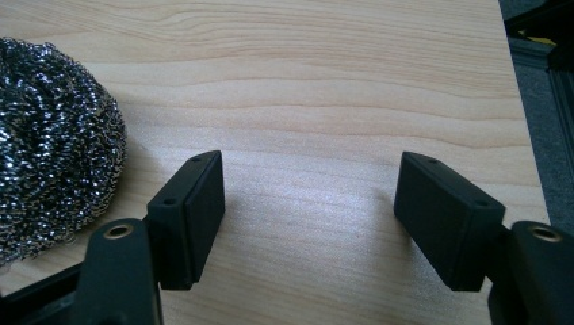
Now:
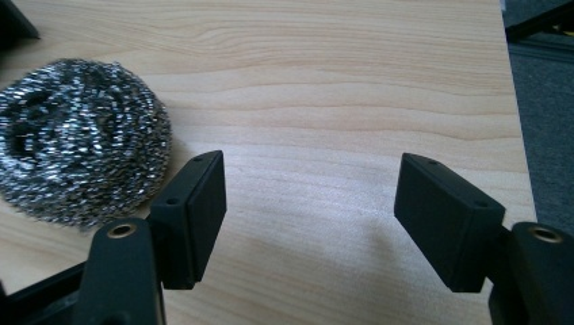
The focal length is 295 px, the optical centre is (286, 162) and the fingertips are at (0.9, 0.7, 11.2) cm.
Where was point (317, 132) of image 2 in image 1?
[305, 136]
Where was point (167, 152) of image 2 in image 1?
[118, 161]
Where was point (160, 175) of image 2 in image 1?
[108, 191]
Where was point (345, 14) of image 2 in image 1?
[334, 2]
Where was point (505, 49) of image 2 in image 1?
[506, 47]
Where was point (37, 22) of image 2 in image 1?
out of view
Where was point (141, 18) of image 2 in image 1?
out of view
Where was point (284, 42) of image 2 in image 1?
[266, 30]
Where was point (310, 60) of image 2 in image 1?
[296, 52]
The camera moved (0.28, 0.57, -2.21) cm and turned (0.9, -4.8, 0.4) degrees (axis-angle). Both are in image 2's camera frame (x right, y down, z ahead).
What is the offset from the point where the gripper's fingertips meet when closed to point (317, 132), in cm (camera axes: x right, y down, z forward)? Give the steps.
In image 1: (305, 136)
Lens distortion: small
With the camera's turn undone = (305, 136) rotated by (-0.9, 4.8, -0.4) degrees = (330, 140)
Shift in x = 330 - 317 = 13 px
Pixels from centre = 330 - 286 = 44 px
Depth = (focal length × move right - pixels from centre × move ahead) / shift = (295 × 0.28 - 44 × (-2.21)) / 13 = (82.6 - (-97.24)) / 13 = 179.84 / 13 = 13.8 cm
Right of the camera = (x - centre x) × depth / focal length = (317 - 286) × 13.8 / 295 = 1.5 cm
Down from the camera = (y - centre y) × depth / focal length = (132 - 162) × 13.8 / 295 = -1.4 cm
Offset = (right, down, depth) - fingertips = (1.5, -1.4, 13.8) - (0.9, 0.7, 11.2) = (0.6, -2.1, 2.6) cm
Between the fingers? no
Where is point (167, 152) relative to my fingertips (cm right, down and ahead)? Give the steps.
In image 1: (118, 161)
Lens distortion: small
With the camera's turn undone = (118, 161) rotated by (-0.9, 4.8, -0.4) degrees = (149, 167)
Shift in x = 149 - 167 = -18 px
Pixels from centre = 149 - 286 = -137 px
Depth = (focal length × move right - pixels from centre × move ahead) / shift = (295 × 0.28 - (-137) × (-2.21)) / (-18) = (82.6 - 302.77) / (-18) = -220.17 / (-18) = 12.2 cm
Right of the camera = (x - centre x) × depth / focal length = (167 - 286) × 12.2 / 295 = -4.9 cm
Down from the camera = (y - centre y) × depth / focal length = (152 - 162) × 12.2 / 295 = -0.4 cm
Offset = (right, down, depth) - fingertips = (-4.9, -0.4, 12.2) - (0.9, 0.7, 11.2) = (-5.8, -1.1, 1.0) cm
Between the fingers? no
